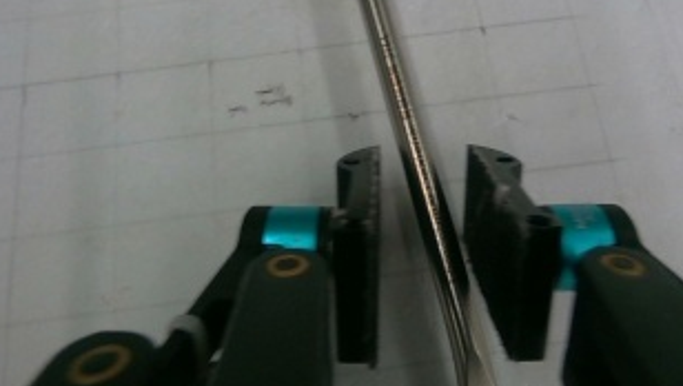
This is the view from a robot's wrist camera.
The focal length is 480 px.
- For the log: distance between the steel located at (409,127) and the point at (628,251)? Measure in centimetres.
- 5.1 centimetres
- What is the true 3D distance from the point at (249,61) to the point at (69,80)? Measure in centimetres.
- 4.7 centimetres
- is the camera less than 7.9 centimetres away from the steel located at (409,127)
- no
